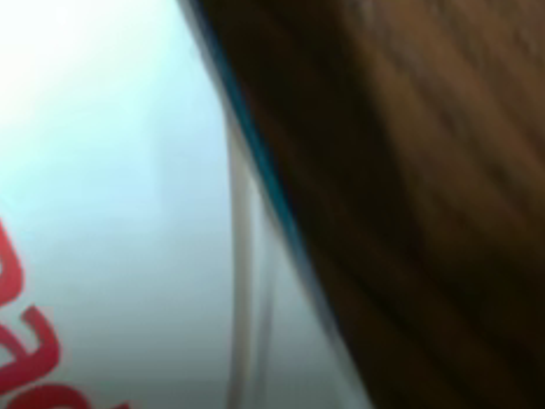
Could you work out the distance between the spot at x=515, y=307 and the spot at x=104, y=195, in m? Round it. Return JSON.
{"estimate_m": 0.06}
How distant is the spot at x=181, y=40 from the spot at x=520, y=64, in m? Round it. Return JSON.
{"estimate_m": 0.04}
Distance of the spot at x=104, y=195 from the lens, in m? Round it. Return JSON.
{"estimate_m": 0.06}
Which one is less deep in the scene, the spot at x=99, y=309 or the spot at x=424, y=5? Return JSON.
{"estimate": "spot at x=99, y=309"}
